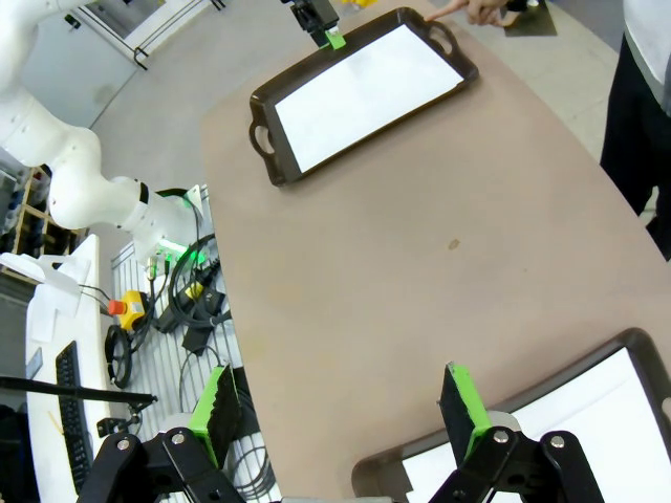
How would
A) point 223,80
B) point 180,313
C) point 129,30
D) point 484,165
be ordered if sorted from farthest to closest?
point 129,30 → point 223,80 → point 180,313 → point 484,165

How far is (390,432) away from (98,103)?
460.8cm

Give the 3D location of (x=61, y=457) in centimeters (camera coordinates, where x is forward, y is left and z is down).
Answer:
(80.9, 83.8, 59.9)

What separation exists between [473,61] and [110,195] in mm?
740

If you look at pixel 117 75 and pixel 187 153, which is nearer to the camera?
pixel 187 153

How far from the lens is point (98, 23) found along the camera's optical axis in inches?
108.38

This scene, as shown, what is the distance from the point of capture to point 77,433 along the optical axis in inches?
30.61

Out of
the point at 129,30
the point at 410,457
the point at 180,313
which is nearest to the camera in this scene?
the point at 410,457

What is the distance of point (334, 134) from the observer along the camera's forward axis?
2.036 feet

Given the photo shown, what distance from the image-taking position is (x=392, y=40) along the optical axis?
2.115 feet

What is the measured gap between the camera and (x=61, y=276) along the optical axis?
809mm

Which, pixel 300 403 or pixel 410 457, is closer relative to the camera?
pixel 410 457

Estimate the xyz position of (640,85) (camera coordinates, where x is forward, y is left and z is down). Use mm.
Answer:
(419, -487, -281)

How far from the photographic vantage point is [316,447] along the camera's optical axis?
1.530 ft

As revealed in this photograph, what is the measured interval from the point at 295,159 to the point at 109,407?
776 mm

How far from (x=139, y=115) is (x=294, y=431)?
3316 mm

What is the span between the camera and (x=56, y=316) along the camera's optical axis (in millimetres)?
1017

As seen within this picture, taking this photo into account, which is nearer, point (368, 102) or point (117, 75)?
point (368, 102)

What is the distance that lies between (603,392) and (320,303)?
0.391 metres

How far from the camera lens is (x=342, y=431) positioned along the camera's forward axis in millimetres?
460

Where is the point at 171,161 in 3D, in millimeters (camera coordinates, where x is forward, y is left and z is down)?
(2360, 1138, -669)

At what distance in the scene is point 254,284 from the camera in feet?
1.960

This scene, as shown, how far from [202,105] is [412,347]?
2.537m
